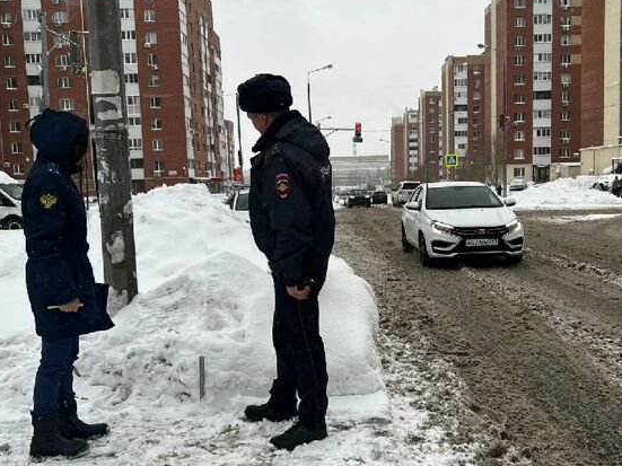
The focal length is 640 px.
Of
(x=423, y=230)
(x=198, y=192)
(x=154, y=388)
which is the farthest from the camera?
(x=198, y=192)

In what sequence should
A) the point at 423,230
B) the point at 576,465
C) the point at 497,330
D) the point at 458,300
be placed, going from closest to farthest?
the point at 576,465 < the point at 497,330 < the point at 458,300 < the point at 423,230

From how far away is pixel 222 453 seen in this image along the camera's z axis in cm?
344

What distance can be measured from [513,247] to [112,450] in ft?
28.0

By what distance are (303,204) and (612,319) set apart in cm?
459

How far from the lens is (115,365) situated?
4.41m

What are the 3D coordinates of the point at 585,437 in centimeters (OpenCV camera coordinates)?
(159, 119, 358)

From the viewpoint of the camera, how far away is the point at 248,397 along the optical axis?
414cm

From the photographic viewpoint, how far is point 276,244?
3.41 metres

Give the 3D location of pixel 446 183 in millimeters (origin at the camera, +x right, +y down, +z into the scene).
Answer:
(2709, -990, 12674)

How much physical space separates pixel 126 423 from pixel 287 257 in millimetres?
1496

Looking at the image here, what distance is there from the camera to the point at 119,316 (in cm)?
478

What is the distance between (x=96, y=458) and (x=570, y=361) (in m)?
3.64

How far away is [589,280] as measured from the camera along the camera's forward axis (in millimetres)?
8974

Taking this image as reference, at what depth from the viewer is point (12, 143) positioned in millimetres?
80939

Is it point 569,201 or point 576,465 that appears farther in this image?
point 569,201

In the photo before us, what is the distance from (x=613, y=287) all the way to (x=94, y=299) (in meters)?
7.05

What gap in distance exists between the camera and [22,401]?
4230mm

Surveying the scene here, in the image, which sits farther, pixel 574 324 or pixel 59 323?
pixel 574 324

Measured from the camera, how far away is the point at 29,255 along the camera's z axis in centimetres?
357

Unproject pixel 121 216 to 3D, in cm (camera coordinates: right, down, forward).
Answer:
(-142, -12, 497)

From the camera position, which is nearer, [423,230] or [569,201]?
[423,230]

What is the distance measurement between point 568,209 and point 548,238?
47.3 ft
